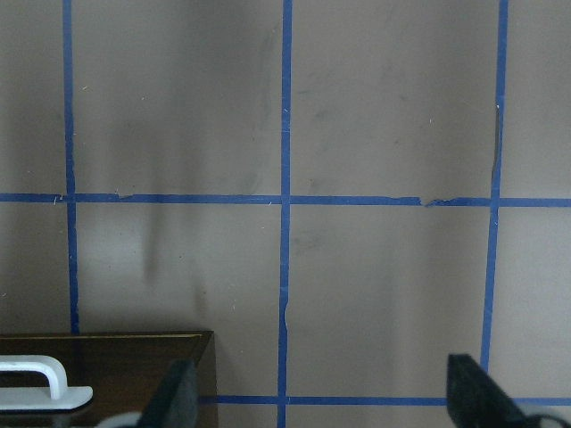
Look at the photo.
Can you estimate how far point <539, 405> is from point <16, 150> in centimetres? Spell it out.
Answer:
Sixty-eight centimetres
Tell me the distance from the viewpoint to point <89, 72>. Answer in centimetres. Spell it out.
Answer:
Forty-six centimetres
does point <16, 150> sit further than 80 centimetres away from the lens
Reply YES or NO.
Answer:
NO
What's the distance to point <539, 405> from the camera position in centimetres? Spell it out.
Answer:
Forty-nine centimetres
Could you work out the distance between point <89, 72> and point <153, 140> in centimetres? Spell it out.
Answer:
Ten centimetres
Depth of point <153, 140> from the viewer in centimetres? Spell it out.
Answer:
Forty-six centimetres
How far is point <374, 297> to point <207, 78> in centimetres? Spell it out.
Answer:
Thirty-one centimetres
